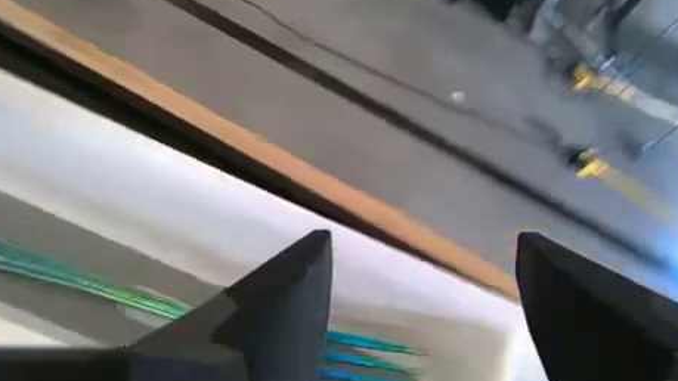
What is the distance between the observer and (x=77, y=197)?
0.615ft

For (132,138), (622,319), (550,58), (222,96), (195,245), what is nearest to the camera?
(622,319)

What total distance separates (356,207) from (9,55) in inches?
6.17

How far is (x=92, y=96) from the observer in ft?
0.690

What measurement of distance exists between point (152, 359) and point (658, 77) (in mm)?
2703

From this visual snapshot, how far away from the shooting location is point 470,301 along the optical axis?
16.3 cm

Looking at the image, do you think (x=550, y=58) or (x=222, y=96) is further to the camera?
(x=550, y=58)

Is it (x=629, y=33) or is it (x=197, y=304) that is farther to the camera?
(x=629, y=33)

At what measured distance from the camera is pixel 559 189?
1703 millimetres

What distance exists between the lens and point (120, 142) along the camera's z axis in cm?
16.3

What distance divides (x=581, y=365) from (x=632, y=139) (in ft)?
7.495

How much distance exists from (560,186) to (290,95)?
3.377 feet

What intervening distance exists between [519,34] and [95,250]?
7.538 feet

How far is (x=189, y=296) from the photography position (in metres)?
0.179

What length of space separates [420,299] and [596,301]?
0.099 meters

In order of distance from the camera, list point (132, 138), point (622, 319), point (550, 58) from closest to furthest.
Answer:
point (622, 319) < point (132, 138) < point (550, 58)

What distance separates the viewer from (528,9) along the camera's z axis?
2.233 m

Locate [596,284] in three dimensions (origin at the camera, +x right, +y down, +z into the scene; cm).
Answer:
(4.2, 1.5, 7.6)

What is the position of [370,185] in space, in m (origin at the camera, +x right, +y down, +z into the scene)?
(0.099, -0.017, 1.487)

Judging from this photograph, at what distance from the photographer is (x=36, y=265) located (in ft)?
0.573

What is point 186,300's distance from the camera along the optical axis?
0.178 metres

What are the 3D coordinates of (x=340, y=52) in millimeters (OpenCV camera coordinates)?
(8, -505, 1747)

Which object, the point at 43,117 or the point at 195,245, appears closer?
the point at 43,117
